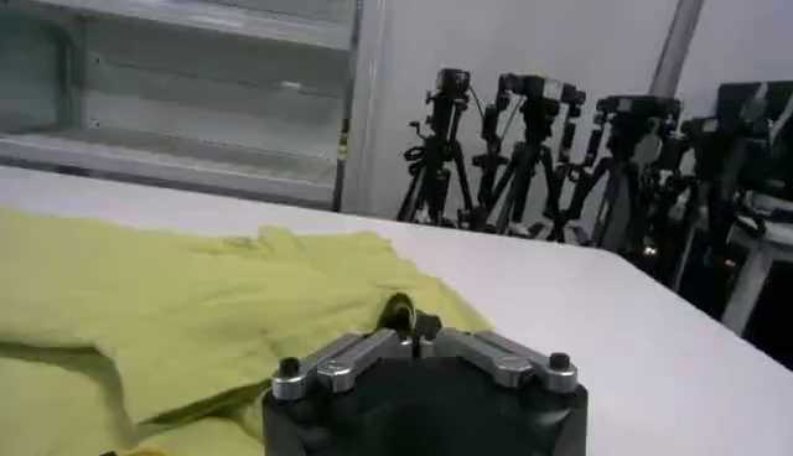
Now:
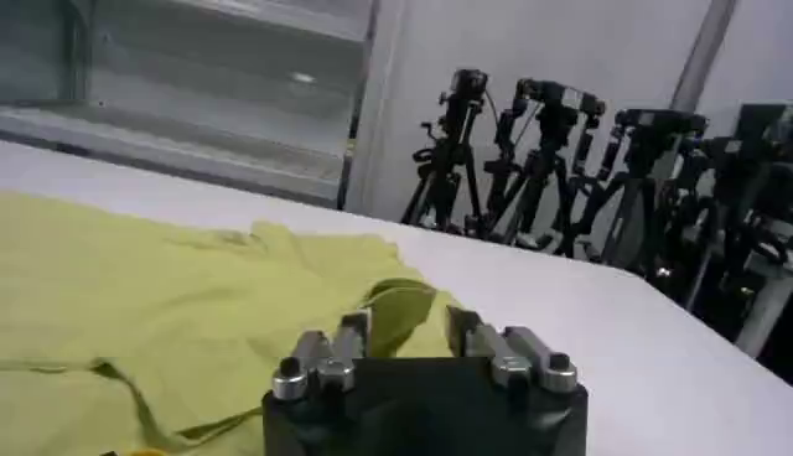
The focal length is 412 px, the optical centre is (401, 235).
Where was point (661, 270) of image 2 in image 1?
[647, 250]
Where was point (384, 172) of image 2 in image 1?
[377, 173]
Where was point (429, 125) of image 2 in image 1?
[417, 124]
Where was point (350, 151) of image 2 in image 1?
[342, 154]
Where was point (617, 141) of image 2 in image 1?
[600, 128]
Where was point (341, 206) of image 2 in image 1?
[337, 207]
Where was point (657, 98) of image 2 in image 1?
[636, 84]
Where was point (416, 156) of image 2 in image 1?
[407, 155]
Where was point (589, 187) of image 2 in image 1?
[576, 174]
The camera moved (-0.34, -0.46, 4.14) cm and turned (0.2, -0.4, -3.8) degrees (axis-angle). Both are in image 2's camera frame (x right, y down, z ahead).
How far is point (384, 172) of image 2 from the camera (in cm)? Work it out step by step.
Same point in image 1: (377, 173)
Lens distortion: small
Without the rotation = (377, 173) rotated by (-0.2, 0.4, 3.8) degrees = (384, 173)
Parallax in y = 173 - 172 = 1 px, too small to triangulate
Estimated depth ≈ 151.3 cm
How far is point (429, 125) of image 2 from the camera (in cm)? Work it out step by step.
Same point in image 1: (417, 124)
Lens distortion: small
Without the rotation = (417, 124) rotated by (-0.2, 0.4, 3.8) degrees = (427, 127)
Parallax in x = 427 - 429 = -2 px, too small to triangulate
Estimated depth ≈ 114.3 cm
